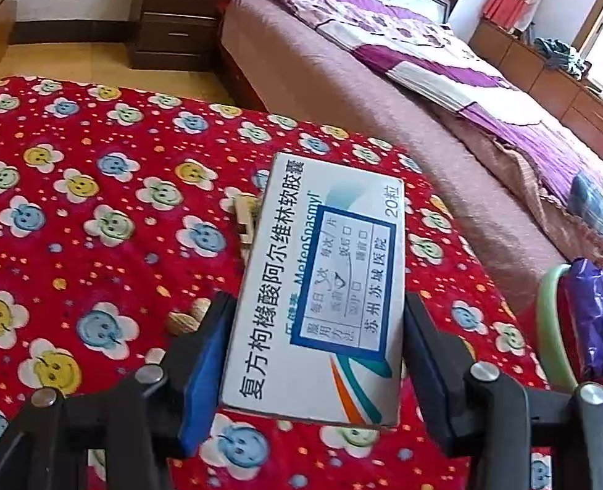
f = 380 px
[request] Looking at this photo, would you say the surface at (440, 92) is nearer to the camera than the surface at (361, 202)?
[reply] No.
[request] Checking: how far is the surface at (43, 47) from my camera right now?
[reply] 1.376 meters.
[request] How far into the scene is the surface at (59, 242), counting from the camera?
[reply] 0.232 meters.
